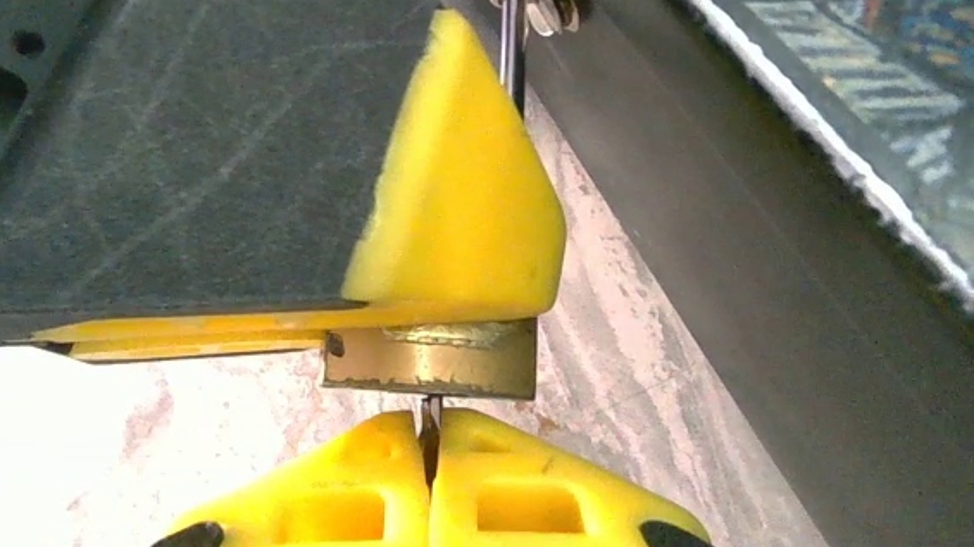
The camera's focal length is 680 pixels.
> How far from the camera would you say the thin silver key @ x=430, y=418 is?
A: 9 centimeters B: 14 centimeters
A
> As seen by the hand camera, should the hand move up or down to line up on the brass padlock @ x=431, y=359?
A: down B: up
B
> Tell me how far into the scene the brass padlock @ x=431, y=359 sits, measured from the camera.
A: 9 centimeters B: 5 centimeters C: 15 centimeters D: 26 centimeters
A
